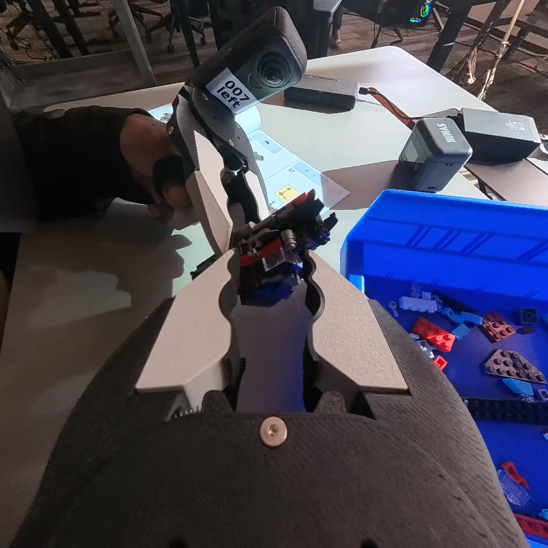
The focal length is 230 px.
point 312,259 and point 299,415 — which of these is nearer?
point 299,415

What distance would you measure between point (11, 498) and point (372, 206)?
34.5 cm

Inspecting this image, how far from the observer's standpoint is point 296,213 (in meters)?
0.143

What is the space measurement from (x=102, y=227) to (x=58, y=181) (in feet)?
0.198

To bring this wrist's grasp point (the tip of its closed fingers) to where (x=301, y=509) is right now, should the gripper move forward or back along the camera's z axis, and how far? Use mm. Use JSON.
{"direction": "back", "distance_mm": 112}

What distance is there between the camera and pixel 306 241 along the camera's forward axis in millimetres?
143

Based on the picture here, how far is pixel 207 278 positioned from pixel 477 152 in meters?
0.461

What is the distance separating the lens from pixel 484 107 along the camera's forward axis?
1.361 feet

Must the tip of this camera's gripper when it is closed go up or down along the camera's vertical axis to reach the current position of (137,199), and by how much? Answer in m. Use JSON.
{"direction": "up", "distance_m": 0.072}

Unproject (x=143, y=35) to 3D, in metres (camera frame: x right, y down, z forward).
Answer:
(-1.523, -2.772, 2.675)

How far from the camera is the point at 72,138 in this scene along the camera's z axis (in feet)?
0.759

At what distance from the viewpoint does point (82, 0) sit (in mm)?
3301

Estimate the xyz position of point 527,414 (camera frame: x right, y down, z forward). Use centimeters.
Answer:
(20.1, 11.1, 18.2)

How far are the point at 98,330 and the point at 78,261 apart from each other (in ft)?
0.314

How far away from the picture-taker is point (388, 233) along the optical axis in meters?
0.201

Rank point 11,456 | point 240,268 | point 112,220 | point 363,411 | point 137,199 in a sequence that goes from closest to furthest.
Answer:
1. point 363,411
2. point 240,268
3. point 11,456
4. point 137,199
5. point 112,220

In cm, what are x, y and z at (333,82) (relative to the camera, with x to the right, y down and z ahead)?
(10.7, -34.5, 41.4)

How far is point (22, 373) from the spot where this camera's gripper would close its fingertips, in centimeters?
25.3

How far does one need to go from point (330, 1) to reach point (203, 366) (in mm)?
1160

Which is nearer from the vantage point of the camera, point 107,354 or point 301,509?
point 301,509

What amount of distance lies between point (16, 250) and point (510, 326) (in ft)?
1.807

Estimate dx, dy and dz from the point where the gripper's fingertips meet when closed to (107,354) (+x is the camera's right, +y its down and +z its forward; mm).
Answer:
(-154, 89, 61)

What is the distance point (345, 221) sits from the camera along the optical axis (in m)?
0.291

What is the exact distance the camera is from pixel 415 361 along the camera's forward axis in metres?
0.071

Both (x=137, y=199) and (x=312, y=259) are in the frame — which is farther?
(x=137, y=199)

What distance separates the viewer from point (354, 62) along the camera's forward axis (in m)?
0.500

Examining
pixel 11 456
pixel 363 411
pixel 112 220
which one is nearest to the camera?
pixel 363 411
